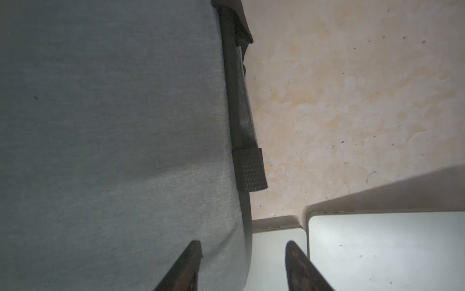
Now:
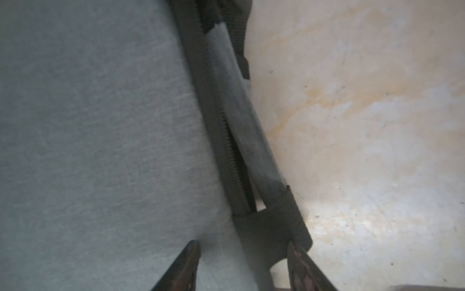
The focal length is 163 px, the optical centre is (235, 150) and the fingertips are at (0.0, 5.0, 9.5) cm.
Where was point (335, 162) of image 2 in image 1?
[282, 133]
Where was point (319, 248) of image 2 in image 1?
[271, 186]
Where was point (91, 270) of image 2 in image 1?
[111, 188]
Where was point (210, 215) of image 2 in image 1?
[220, 147]
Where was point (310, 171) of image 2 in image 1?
[270, 137]
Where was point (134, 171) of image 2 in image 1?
[174, 110]
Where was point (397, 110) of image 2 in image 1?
[308, 109]
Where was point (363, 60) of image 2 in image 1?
[296, 84]
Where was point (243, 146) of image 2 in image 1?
[240, 110]
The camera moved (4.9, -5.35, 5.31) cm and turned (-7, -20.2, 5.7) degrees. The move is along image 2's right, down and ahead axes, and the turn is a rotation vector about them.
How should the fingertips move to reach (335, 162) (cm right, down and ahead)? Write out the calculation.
Same point in image 1: (282, 133)
Lens distortion: small
With the camera's turn undone = (282, 133) rotated by (7, 20.2, -5.7) degrees = (353, 98)
Disparity in y = 98 - 162 = -64 px
Pixels from centre = 98 - 150 = -52 px
Depth = (focal length × move down - pixels from centre × move ahead) / disparity = (163 × (-5.35) - (-52) × 5.31) / (-64) = (-872.05 - (-276.12)) / (-64) = -595.93 / (-64) = 9.3 cm
Right of the camera = (x - centre x) × depth / focal length = (335 - 235) × 9.3 / 163 = 5.7 cm
Down from the camera = (y - centre y) × depth / focal length = (162 - 150) × 9.3 / 163 = 0.7 cm
From the fingertips = (right, down, depth) - fingertips = (5.7, 0.7, 9.3) - (0.0, 5.0, 9.5) = (5.7, -4.3, -0.2) cm
Between the fingers? no
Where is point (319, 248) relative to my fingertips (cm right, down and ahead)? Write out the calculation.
Same point in image 1: (271, 186)
Lens distortion: small
With the camera's turn undone = (271, 186) rotated by (7, 20.2, -5.7) degrees = (341, 162)
Disparity in y = 162 - 248 = -86 px
Pixels from centre = 162 - 150 = 12 px
Depth = (focal length × move down - pixels from centre × move ahead) / disparity = (163 × (-5.35) - 12 × 5.31) / (-86) = (-872.05 - 63.72) / (-86) = -935.77 / (-86) = 10.9 cm
Right of the camera ≈ 5.6 cm
Down from the camera ≈ 6.1 cm
From the fingertips = (right, down, depth) - fingertips = (5.6, 6.1, 10.9) - (0.0, 5.0, 9.5) = (5.6, 1.1, 1.4) cm
Between the fingers? no
